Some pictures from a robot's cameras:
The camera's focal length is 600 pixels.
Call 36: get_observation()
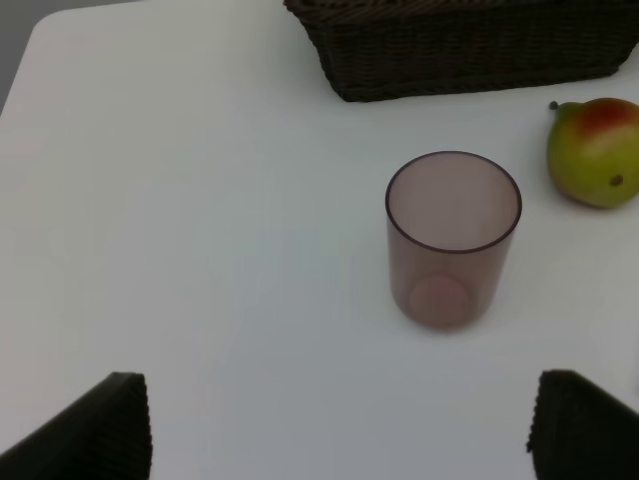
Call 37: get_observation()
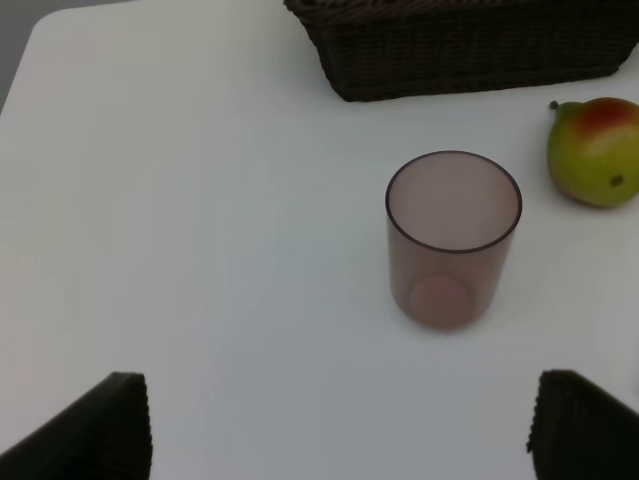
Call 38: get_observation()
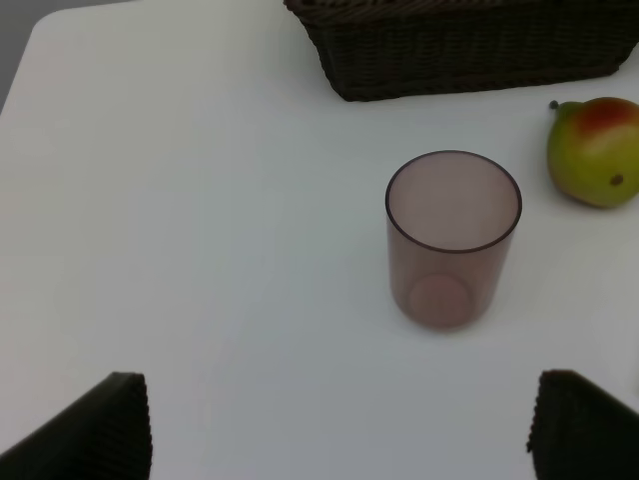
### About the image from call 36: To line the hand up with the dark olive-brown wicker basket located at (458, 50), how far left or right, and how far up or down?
Right: 9 centimeters; up: 3 centimeters.

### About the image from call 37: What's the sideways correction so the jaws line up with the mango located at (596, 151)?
Right: 16 centimeters.

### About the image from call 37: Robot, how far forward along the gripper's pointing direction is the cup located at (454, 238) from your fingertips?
21 centimeters.

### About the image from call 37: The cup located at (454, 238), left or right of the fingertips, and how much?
Right: 7 centimeters.

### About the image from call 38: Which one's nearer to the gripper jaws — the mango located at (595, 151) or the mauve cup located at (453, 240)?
The mauve cup.

